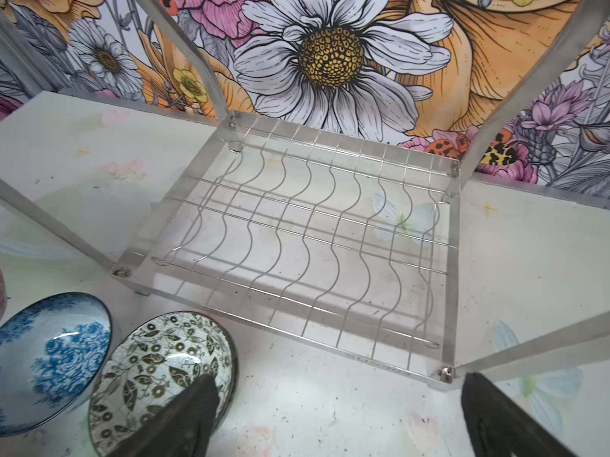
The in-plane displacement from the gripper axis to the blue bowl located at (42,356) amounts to 0.320m to the left and 0.140m down.
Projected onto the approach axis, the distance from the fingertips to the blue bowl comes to 0.138m.
